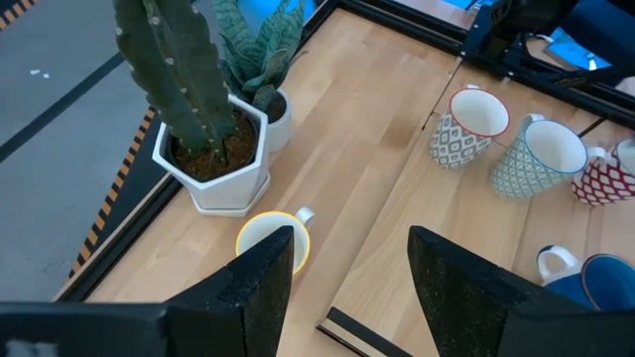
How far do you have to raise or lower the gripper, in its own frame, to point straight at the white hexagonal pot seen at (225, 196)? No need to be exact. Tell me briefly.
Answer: Shift 0.11 m down.
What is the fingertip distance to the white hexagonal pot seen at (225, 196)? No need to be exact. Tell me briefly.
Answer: My estimate: 0.35 m.
